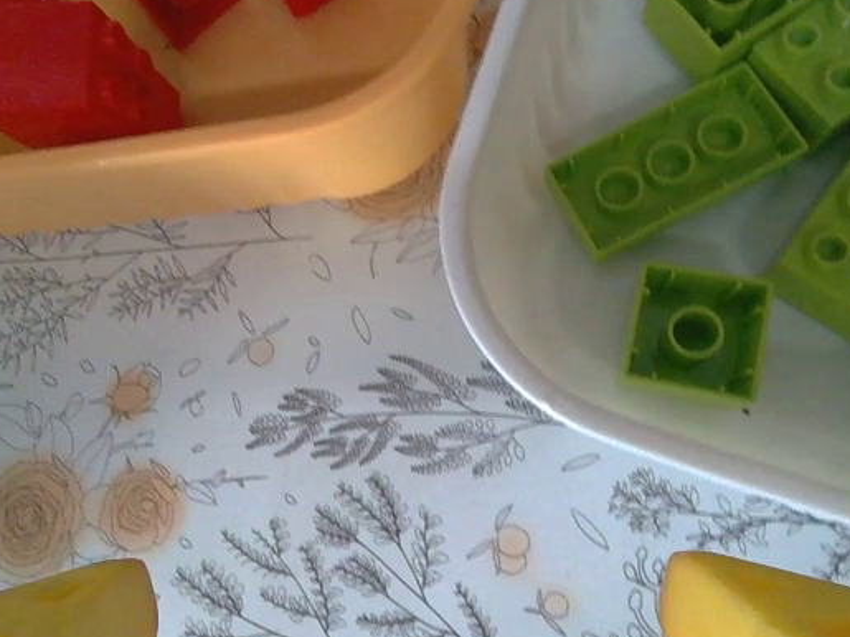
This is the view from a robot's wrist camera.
If pixel rows were numbered from the bottom of the photo upward, which of the red plastic brick at pixel x=56, y=76 or the lime green lego at pixel x=698, y=344 would sit on a lower-numbered row?

the lime green lego

A person faces the camera. To push the red plastic brick at pixel x=56, y=76 toward the lime green lego at pixel x=698, y=344, which way should they slide it, their right or left?

left

With the origin at the lime green lego at pixel x=698, y=344 and x increasing to the right in the image, is the red plastic brick at pixel x=56, y=76's x coordinate negative or positive?

negative

If you push the glossy lime brick at pixel x=720, y=137 sideways from its left side, as seen from the camera, does it move toward the gripper or away from the gripper?

away from the gripper

Which thirds line could the white tray at pixel x=573, y=68 reach without crossing the centre of the frame: right or left?

right

